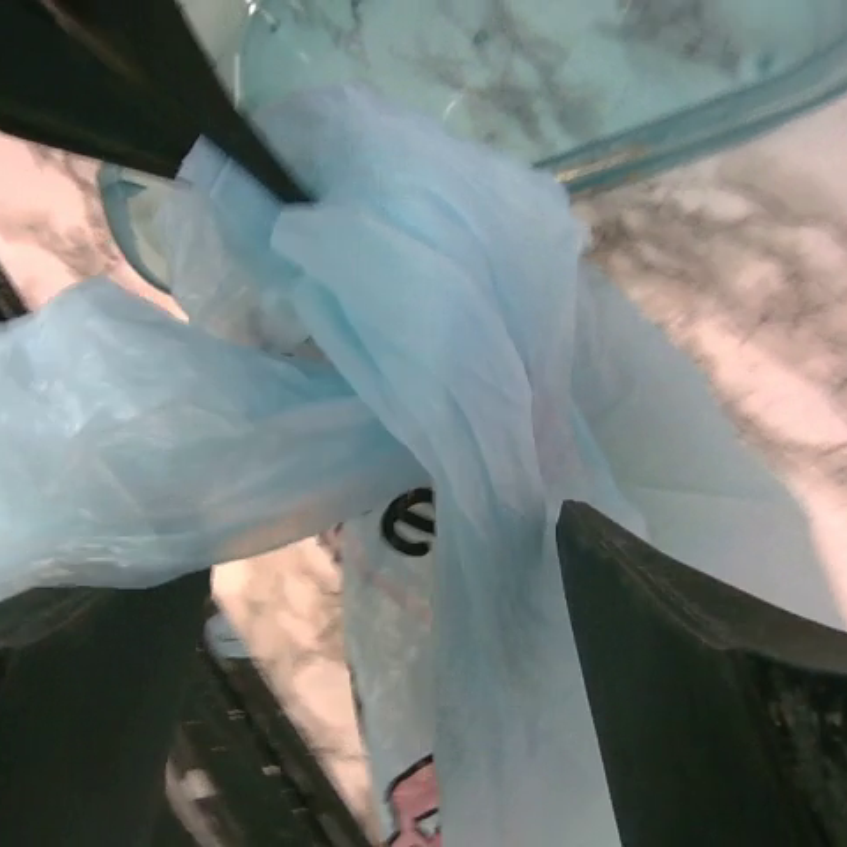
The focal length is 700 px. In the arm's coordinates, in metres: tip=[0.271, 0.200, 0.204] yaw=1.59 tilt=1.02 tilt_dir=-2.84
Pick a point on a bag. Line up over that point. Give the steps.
Bag: at (127, 445)
Going straight down, the gripper lands at: (384, 518)
Error right in the image ≈ -0.020 m
Error up in the image ≈ 0.013 m
Image right, in the arm's axes = (cos(yaw), sin(yaw)) = (cos(1.59), sin(1.59)) = (-0.019, 1.000)
Image up, in the arm's axes = (-sin(yaw), cos(yaw)) = (-1.000, -0.019)
Move = error right × image right + error up × image up = -0.020 × (-0.019, 1.000) + 0.013 × (-1.000, -0.019) = (-0.013, -0.020) m
New position = tip + move = (0.271, 0.200) + (-0.013, -0.020) = (0.258, 0.180) m
Distance to move = √((-0.013)² + (-0.020)²) = 0.024 m
Lined up already (within 0.02 m)? 0.024 ≥ 0.02, so no
